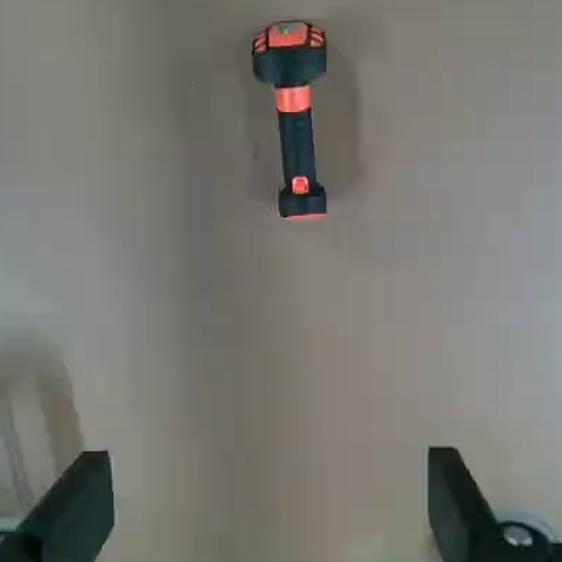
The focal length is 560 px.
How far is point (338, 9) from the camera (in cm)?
56.2
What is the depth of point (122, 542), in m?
0.693
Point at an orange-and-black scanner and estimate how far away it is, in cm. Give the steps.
Position in the image: (289, 51)
Edges: (289, 20), (289, 219)
Apparent span = 219 − 20 = 199 px
Physical span ≈ 18.8 cm
Depth = focal length × physical span ÷ apparent span = 560 × 18.8 ÷ 199 = 52.9 cm
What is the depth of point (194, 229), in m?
0.611
